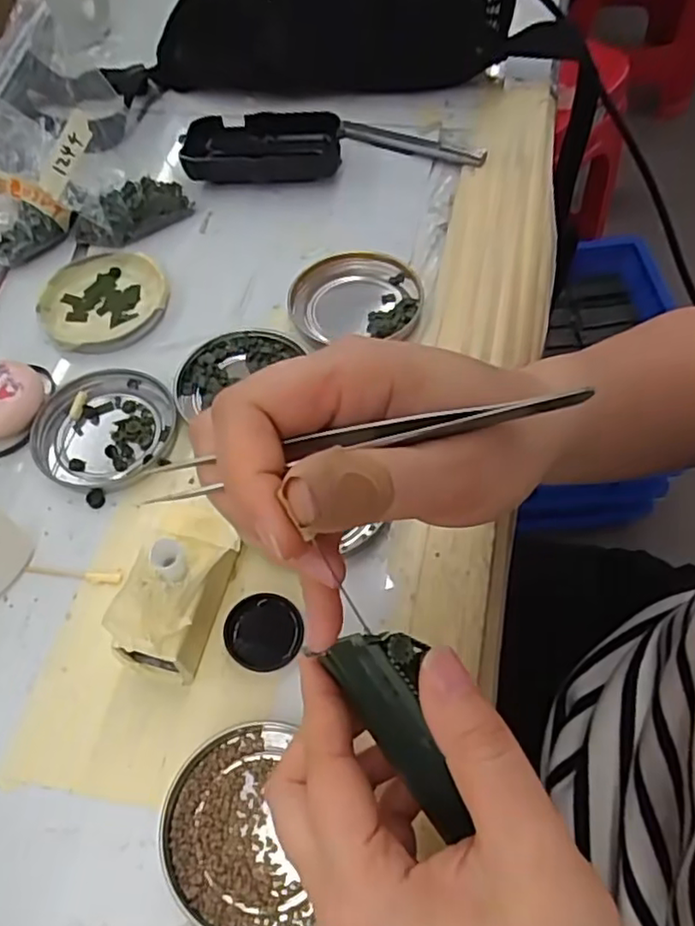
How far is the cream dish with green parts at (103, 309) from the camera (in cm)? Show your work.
Edge pixels: (37, 303), (168, 302)
Real span: about 8.3 cm
Span in pixels = sqrt((168 - 37)^2 + (303 - 302)^2) = 131 px
Focal length: about 650 px
Distance = focal length * real span / span in pixels = 650 * 8.3 / 131 = 41.2 cm
